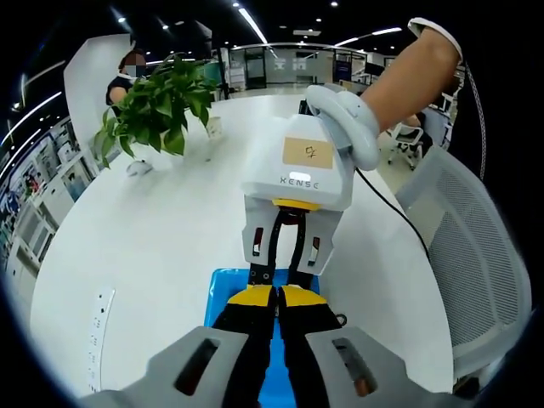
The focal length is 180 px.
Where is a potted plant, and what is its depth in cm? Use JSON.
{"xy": [151, 119], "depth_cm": 32.1}
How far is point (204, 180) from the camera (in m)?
0.43
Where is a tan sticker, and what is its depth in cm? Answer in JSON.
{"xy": [301, 152], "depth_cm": 8.6}
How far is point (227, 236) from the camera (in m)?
0.30
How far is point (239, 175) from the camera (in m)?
0.43
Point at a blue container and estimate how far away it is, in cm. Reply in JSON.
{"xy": [227, 282], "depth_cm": 20.4}
